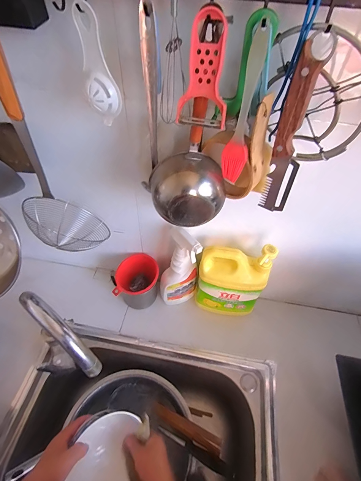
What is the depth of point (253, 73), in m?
0.275
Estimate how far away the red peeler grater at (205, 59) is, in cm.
26.0
